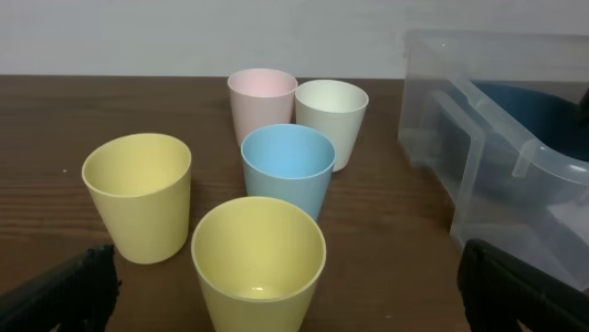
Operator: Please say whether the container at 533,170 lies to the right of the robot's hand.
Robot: yep
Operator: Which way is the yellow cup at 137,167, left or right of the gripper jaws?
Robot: Going by the photo, left.
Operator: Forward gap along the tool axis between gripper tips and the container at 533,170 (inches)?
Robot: 5.2 inches or so.
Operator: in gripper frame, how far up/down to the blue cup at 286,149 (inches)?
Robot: The gripper's vertical error to the blue cup at 286,149, expressed in its own frame, is 3.2 inches down.
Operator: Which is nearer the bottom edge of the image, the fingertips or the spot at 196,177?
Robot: The fingertips are nearer the bottom of the image than the spot at 196,177.
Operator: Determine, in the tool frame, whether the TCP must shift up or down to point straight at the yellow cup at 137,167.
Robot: Shift down.
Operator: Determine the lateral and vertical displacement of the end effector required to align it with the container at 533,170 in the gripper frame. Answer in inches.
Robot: Shift 6.6 inches to the right and 2.1 inches down.
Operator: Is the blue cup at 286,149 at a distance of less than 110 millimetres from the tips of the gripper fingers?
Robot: nope
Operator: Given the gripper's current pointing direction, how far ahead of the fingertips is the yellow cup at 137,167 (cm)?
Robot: Roughly 18.0 centimetres ahead of the tips.
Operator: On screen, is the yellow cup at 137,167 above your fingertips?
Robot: Yep.
